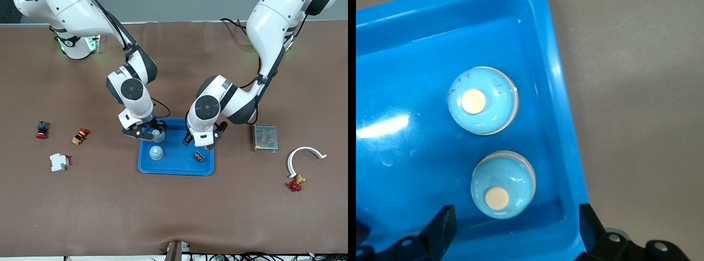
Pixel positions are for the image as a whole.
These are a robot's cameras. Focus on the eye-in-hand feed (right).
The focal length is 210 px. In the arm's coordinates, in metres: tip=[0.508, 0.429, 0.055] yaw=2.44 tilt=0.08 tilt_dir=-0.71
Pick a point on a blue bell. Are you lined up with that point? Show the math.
Blue bell: at (502, 185)
Spot straight below the gripper: (520, 195)
Gap right in the picture ~ -0.016 m
Gap up in the picture ~ 0.010 m
Picture right, in the arm's axes = (cos(yaw), sin(yaw)) = (cos(2.44), sin(2.44)) = (-0.764, 0.645)
Picture up, in the arm's axes = (-sin(yaw), cos(yaw)) = (-0.645, -0.764)
Move = gap right * picture right + gap up * picture up = -0.016 * (-0.764, 0.645) + 0.010 * (-0.645, -0.764) = (0.006, -0.018) m
Target = tip + move = (0.508, 0.429) + (0.006, -0.018) = (0.514, 0.411) m
Distance to move = sqrt(0.006**2 + (-0.018)**2) = 0.019 m
Lined up (within 0.02 m)? 0.019 < 0.02, so yes
